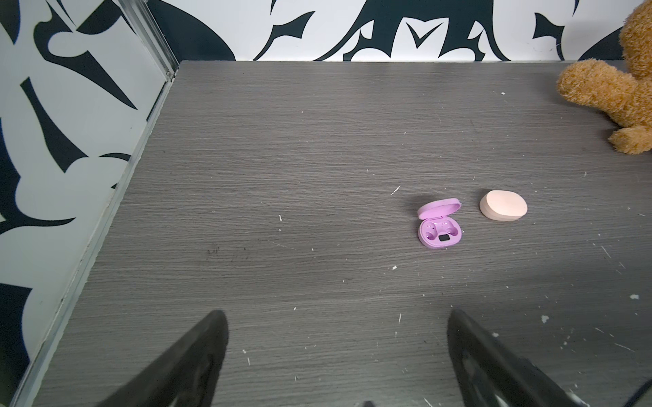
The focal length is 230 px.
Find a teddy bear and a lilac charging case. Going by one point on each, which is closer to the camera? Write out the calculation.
Teddy bear: pixel (592, 83), depth: about 42.4 cm
Lilac charging case: pixel (440, 232), depth: about 32.5 cm
Depths: 32.5 < 42.4
Answer: lilac charging case
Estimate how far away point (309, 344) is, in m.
0.269
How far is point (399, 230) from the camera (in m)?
0.341
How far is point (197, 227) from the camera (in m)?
0.336
